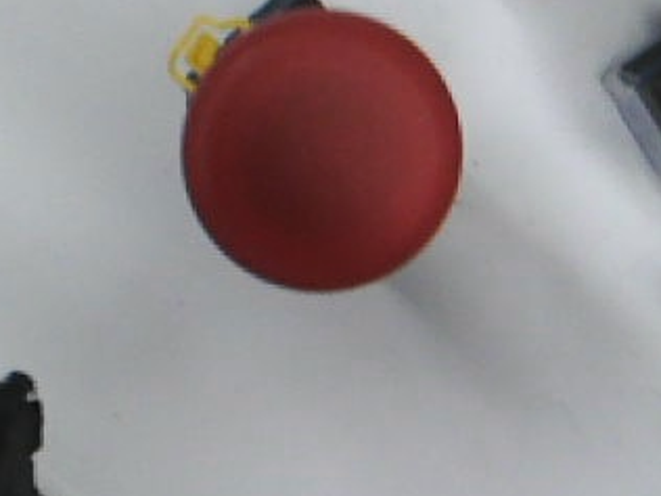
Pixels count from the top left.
Q1. Point 346,70 closer than point 7,310? (yes/no)
A1. yes

Q2. Please tell me whether point 1,440 or point 3,323 is farther from the camera.
A2. point 3,323

Q3. So is point 563,381 further from the camera than 0.5 m, would you say? (yes/no)
A3. no

Q4. What's the z-distance of point 82,101 from the camera?
A4. 0.210 m

Q5. does the camera sit more than 0.43 m from point 61,141
(yes/no)
A5. no

Q6. Measure the straight-line distance from point 61,141 to point 346,70.
A6. 0.096 m

